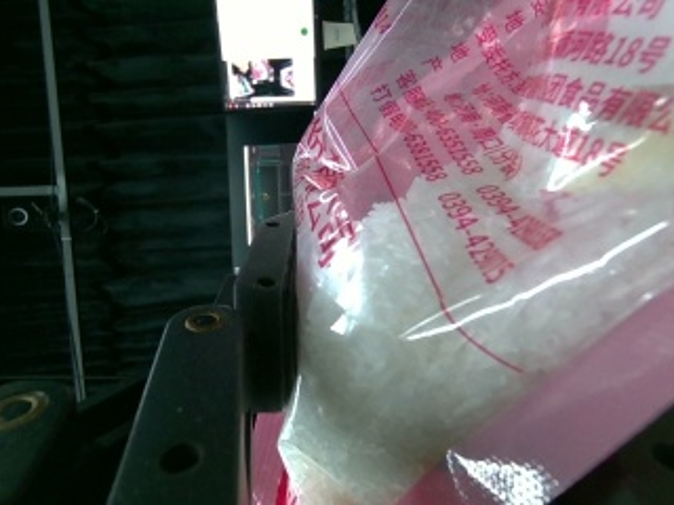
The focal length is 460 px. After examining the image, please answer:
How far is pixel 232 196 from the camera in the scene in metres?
1.528

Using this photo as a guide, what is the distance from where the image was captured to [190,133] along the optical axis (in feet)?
5.611

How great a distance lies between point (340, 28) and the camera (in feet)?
3.967

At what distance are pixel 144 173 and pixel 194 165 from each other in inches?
7.79

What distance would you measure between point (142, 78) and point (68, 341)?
1.093m

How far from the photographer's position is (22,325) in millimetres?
1845

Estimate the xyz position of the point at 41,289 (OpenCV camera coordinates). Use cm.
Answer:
(-118.4, 14.7, 181.7)

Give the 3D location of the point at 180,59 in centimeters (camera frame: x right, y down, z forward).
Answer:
(-57.1, -70.2, 165.7)

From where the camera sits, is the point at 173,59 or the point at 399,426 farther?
the point at 173,59

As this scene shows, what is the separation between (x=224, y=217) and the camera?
1.765 meters

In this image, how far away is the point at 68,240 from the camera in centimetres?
177.3

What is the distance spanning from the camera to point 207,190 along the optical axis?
1.749m

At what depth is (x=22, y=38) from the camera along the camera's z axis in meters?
1.639

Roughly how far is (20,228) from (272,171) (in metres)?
1.069

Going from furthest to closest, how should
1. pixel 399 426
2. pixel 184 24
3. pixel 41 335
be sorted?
pixel 41 335
pixel 184 24
pixel 399 426

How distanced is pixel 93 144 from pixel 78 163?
9.4 centimetres

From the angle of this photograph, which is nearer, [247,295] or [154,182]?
[247,295]

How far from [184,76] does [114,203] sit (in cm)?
54.9

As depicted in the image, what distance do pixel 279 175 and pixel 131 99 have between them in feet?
2.209

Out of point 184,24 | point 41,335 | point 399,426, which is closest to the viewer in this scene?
point 399,426

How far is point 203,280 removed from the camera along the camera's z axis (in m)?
1.808

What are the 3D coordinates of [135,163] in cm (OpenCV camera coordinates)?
(-76.3, -34.0, 173.0)

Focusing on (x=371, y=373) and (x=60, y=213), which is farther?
(x=60, y=213)
